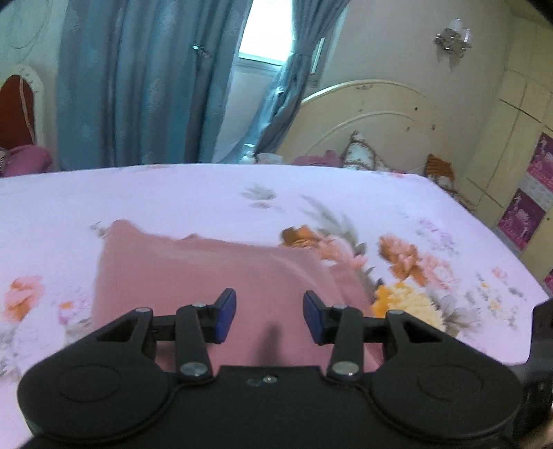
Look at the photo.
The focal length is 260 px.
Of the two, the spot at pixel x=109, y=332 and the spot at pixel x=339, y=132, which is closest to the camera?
the spot at pixel x=109, y=332
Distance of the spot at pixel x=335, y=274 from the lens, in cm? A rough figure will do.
30 cm
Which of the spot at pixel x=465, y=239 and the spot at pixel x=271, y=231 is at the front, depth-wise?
the spot at pixel x=271, y=231
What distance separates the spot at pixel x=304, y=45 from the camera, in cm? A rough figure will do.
97 cm
